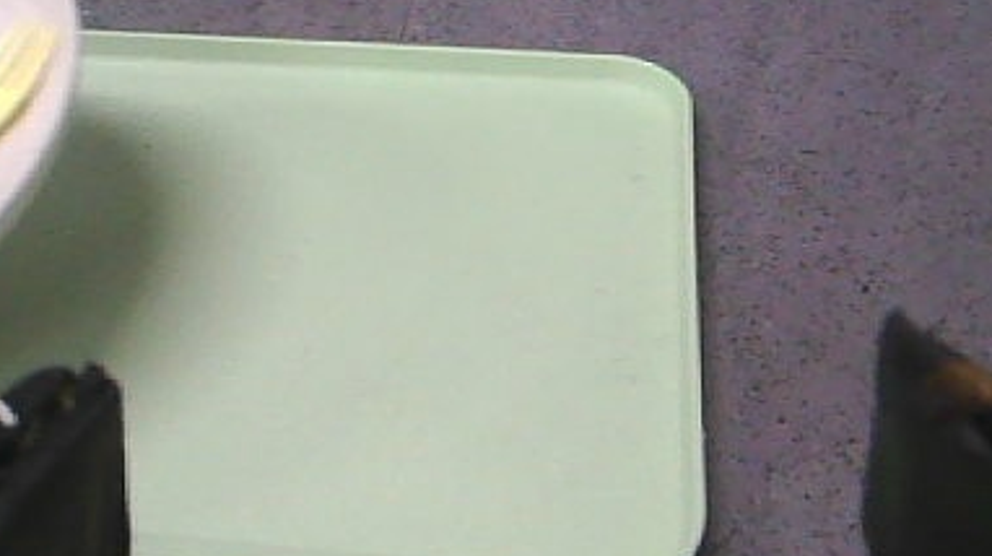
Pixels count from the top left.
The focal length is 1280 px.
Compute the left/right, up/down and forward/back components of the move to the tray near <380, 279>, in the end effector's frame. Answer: Left: 1.3 inches, down: 5.5 inches and forward: 11.4 inches.
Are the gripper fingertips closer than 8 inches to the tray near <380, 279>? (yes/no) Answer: No.
